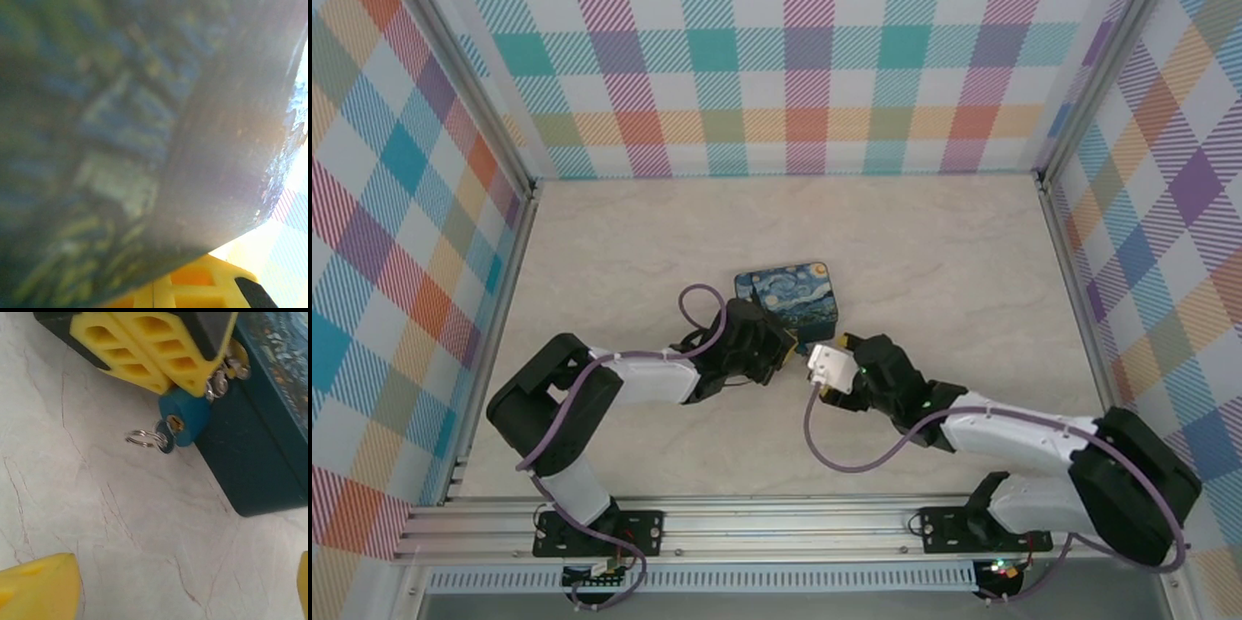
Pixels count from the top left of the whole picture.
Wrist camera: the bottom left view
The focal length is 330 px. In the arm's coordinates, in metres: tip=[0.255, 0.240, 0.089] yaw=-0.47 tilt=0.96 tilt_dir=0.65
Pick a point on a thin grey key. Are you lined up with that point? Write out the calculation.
Thin grey key: pixel (149, 441)
Going straight down, the gripper lands at: (100, 571)
Error right in the image ≈ 0.000 m
Error up in the image ≈ 0.048 m
Image right, in the arm's axes = (cos(yaw), sin(yaw)) = (cos(-0.47), sin(-0.47)) = (0.892, -0.453)
Image up, in the arm's axes = (-sin(yaw), cos(yaw)) = (0.453, 0.892)
Move = error right × image right + error up × image up = 0.000 × (0.892, -0.453) + 0.048 × (0.453, 0.892) = (0.022, 0.043) m
New position = tip + move = (0.255, 0.240) + (0.022, 0.043) = (0.277, 0.283) m
Distance to move = √(0.022² + 0.043²) = 0.048 m
Lined up (within 0.02 m)? 0.048 ≥ 0.02, so no
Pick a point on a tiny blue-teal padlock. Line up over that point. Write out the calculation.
Tiny blue-teal padlock: pixel (183, 417)
Going straight down, the gripper lands at: (100, 571)
Error right in the image ≈ 0.013 m
Error up in the image ≈ 0.060 m
Image right, in the arm's axes = (cos(yaw), sin(yaw)) = (cos(-0.47), sin(-0.47)) = (0.892, -0.453)
Image up, in the arm's axes = (-sin(yaw), cos(yaw)) = (0.453, 0.892)
Move = error right × image right + error up × image up = 0.013 × (0.892, -0.453) + 0.060 × (0.453, 0.892) = (0.039, 0.048) m
New position = tip + move = (0.255, 0.240) + (0.039, 0.048) = (0.294, 0.288) m
Distance to move = √(0.039² + 0.048²) = 0.062 m
Lined up already (within 0.02 m)? 0.062 ≥ 0.02, so no
